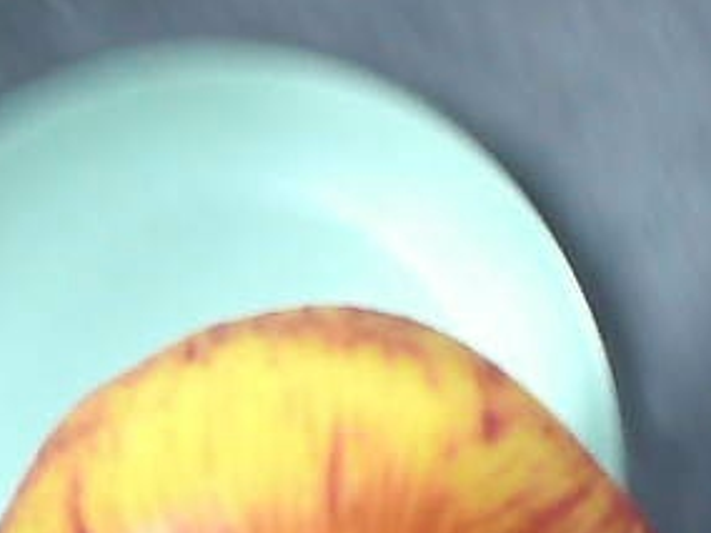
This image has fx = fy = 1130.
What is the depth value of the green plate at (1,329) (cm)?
29.5
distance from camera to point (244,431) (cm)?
8.7
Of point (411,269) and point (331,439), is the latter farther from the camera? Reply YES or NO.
NO
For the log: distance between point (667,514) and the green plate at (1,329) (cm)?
17.5
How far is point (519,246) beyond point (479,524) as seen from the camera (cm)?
18.9
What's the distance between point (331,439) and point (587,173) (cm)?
22.7
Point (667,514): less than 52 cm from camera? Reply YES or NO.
YES
